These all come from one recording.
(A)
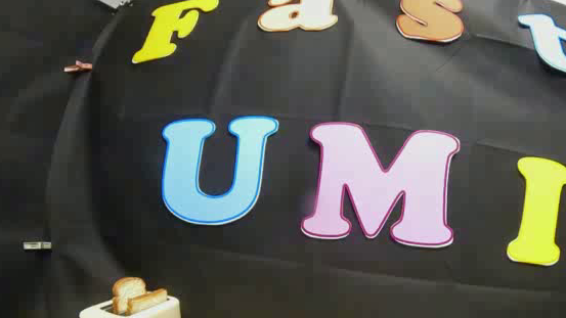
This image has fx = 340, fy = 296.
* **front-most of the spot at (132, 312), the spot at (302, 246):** The spot at (132, 312)
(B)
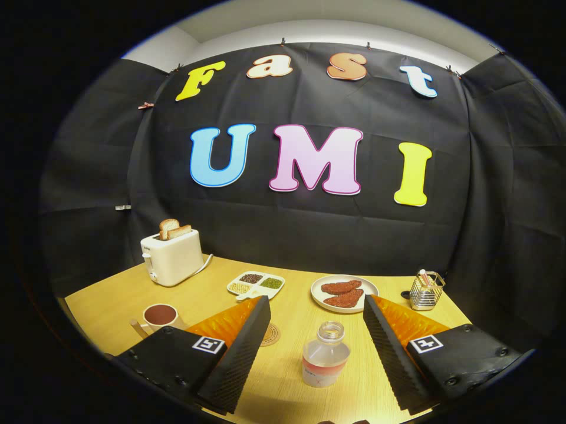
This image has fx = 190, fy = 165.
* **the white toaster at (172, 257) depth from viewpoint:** 0.527 metres
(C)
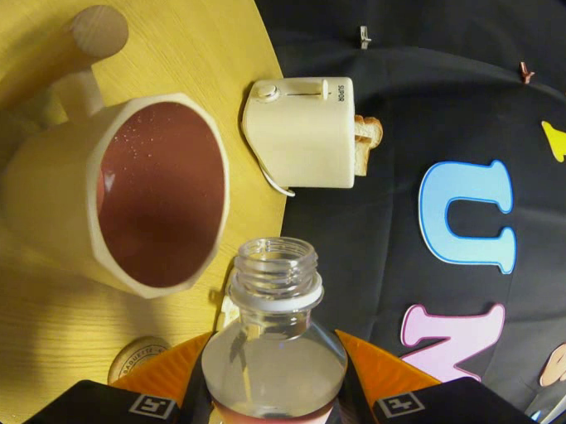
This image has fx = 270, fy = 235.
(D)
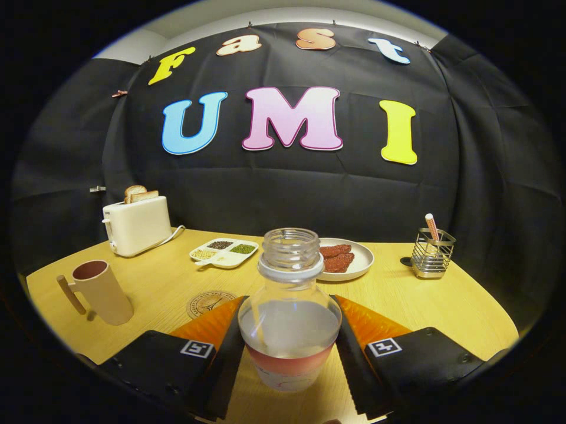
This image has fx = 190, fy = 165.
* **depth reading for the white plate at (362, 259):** 0.417 metres
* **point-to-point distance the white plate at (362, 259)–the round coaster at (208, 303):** 0.349 metres
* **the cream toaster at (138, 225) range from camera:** 0.441 metres
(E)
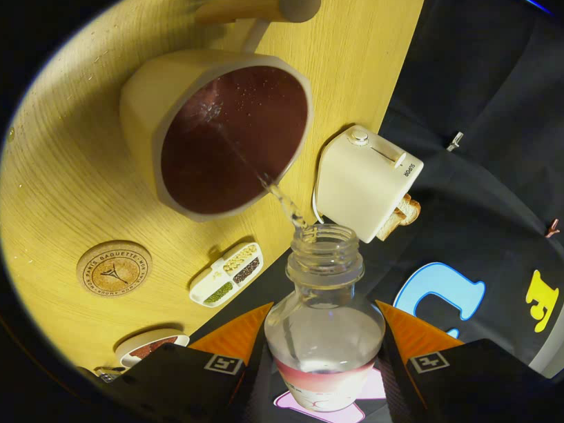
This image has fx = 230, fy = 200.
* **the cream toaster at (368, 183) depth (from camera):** 0.334 metres
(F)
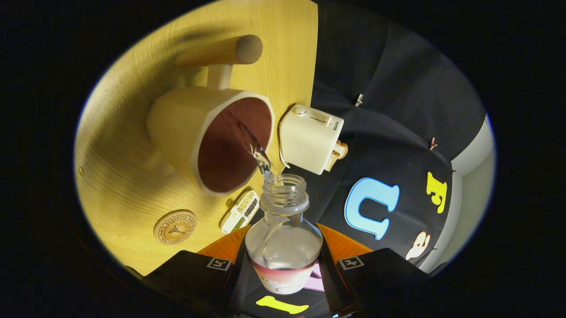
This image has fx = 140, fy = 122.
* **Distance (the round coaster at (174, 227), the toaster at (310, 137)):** 0.365 metres
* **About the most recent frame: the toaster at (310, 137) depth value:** 0.361 metres
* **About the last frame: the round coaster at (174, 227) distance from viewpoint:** 0.154 metres
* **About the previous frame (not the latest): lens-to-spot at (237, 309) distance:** 0.546 metres
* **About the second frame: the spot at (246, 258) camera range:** 0.796 metres
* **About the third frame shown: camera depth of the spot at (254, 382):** 0.083 metres
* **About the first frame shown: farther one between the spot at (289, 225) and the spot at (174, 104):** The spot at (174, 104)
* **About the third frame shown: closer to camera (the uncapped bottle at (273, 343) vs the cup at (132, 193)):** The uncapped bottle
